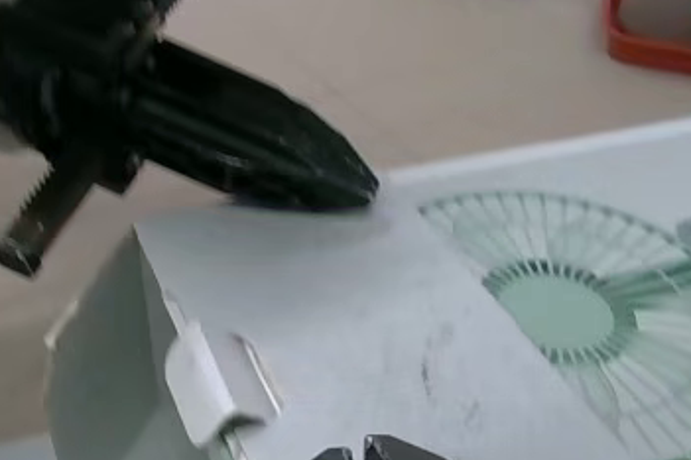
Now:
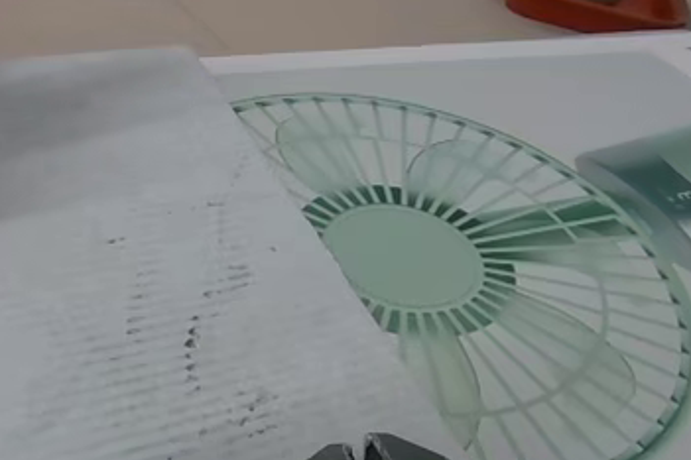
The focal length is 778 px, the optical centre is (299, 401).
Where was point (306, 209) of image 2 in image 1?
[483, 281]
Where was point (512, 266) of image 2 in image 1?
[633, 313]
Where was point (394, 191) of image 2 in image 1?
[543, 263]
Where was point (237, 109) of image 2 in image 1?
[422, 210]
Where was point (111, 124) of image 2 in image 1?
[342, 227]
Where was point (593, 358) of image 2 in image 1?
out of view
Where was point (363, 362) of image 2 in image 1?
[537, 385]
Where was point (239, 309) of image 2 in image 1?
[451, 354]
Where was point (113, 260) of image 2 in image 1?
[364, 324]
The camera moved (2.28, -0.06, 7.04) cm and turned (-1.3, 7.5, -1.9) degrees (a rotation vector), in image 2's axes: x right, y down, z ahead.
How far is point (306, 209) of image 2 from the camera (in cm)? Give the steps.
Match in image 1: (483, 281)
Lens distortion: small
Without the rotation = (483, 281) rotated by (1.3, -7.5, 1.9) degrees = (383, 270)
Shift in x = 383 - 306 = 77 px
Pixels from centre = 383 - 299 = 84 px
Depth = (focal length * move right - pixels from centre * move ahead) / shift = (778 * 2.28 - 84 * 7.04) / 77 = (1773.84 - 591.36) / 77 = 1182.48 / 77 = 15.4 cm
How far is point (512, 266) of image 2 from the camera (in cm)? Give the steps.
Match in image 1: (633, 313)
Lens distortion: small
Without the rotation = (633, 313) rotated by (1.3, -7.5, 1.9) degrees = (522, 309)
Shift in y = 309 - 266 = 43 px
Pixels from centre = 309 - 401 = -92 px
Depth = (focal length * move down - pixels from centre * move ahead) / shift = (778 * (-0.06) - (-92) * 7.04) / 43 = (-46.68 - (-647.68)) / 43 = 601 / 43 = 14.0 cm
